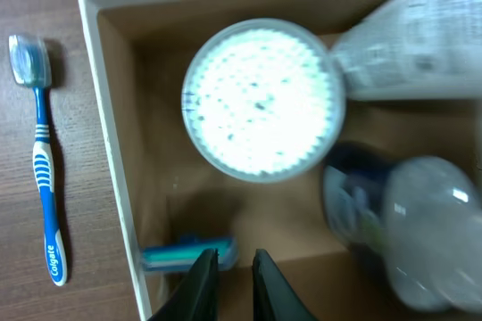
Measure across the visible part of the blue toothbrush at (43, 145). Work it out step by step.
Physical span ~ 18.4 cm
Opposite edges: (25, 34), (66, 278)
Span in the image = sqrt((66 - 25)**2 + (278 - 34)**2) = 247 px
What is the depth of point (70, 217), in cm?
22.8
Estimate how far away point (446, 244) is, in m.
0.12
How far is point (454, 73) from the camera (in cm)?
10.8
